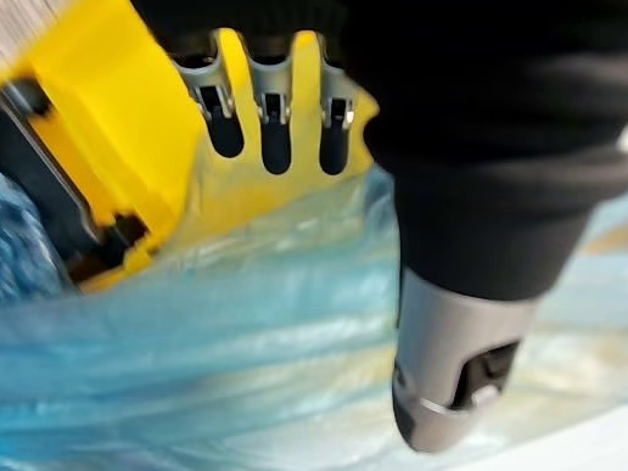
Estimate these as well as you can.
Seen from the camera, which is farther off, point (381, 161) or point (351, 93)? point (351, 93)
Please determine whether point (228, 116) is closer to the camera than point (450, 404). no
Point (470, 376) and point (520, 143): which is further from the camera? point (470, 376)
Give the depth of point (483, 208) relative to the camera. 0.054 meters
